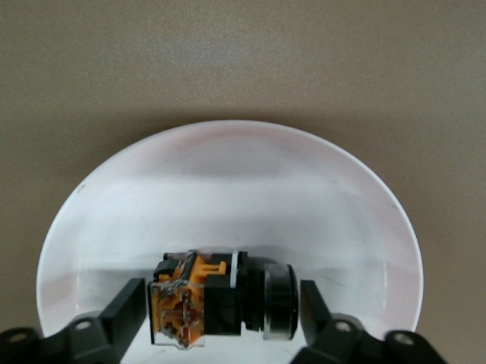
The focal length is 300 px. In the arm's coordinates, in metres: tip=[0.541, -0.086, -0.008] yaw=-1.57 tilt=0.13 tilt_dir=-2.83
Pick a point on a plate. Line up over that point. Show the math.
Plate: pixel (267, 189)
Where the gripper would land: (225, 290)
Gap right in the image ≈ 0.022 m
Gap up in the image ≈ 0.058 m
Image right, in the arm's axes = (cos(yaw), sin(yaw)) = (cos(-1.57), sin(-1.57)) = (0.001, -1.000)
Image up, in the arm's axes = (-sin(yaw), cos(yaw)) = (1.000, 0.001)
Move = gap right × image right + gap up × image up = 0.022 × (0.001, -1.000) + 0.058 × (1.000, 0.001) = (0.058, -0.022) m
Goal = tip + move = (0.541, -0.086) + (0.058, -0.022) = (0.599, -0.108) m
Length of the move = √(0.058² + (-0.022)²) = 0.062 m
Already lined up (within 0.02 m)? 0.062 ≥ 0.02, so no
